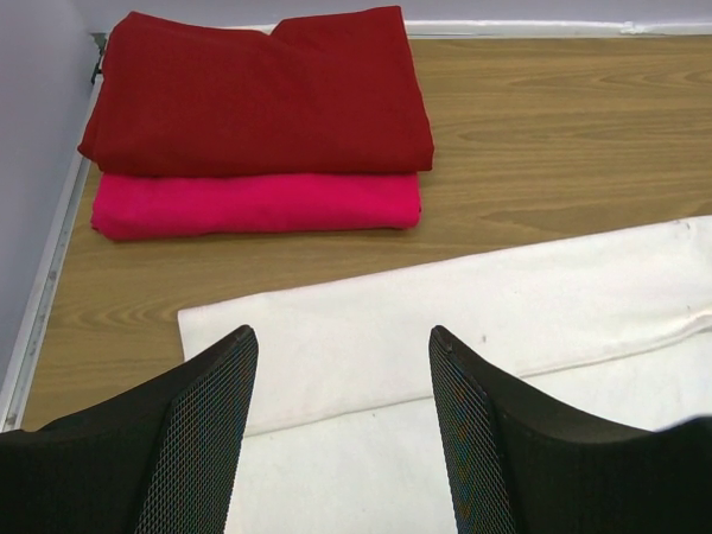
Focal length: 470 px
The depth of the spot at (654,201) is 0.418 meters.
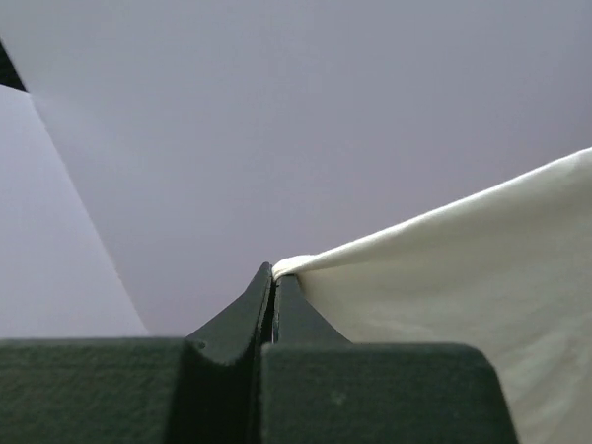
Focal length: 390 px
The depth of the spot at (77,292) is 0.676 meters.
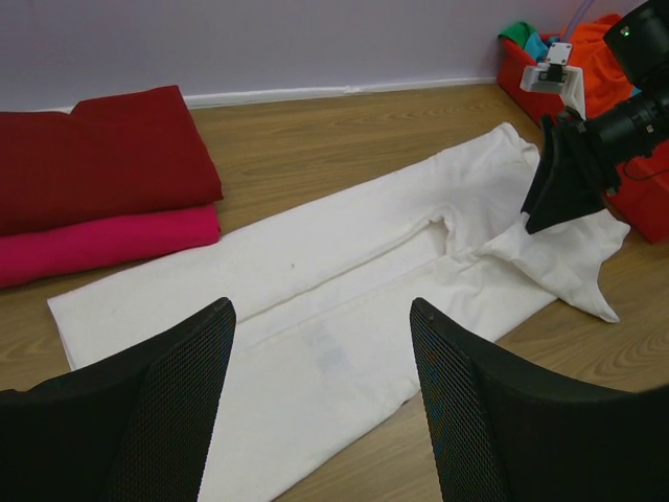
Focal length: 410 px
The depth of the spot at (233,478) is 0.327 meters.
